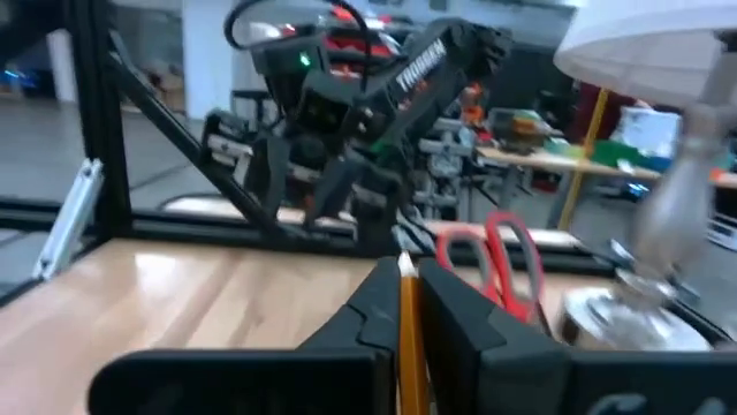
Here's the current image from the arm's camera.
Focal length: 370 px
The camera's distance to pixel [624, 128] comes out to 8 ft.
Along the camera's viewing axis, pixel [549, 158] is 7 ft out.
Pixel [517, 17] appears at a camera distance of 15 ft.
The segment joining pixel [534, 76] and pixel [624, 128] has a length of 5 ft.
The estimated depth of pixel [426, 200] from the camera is 7 ft.
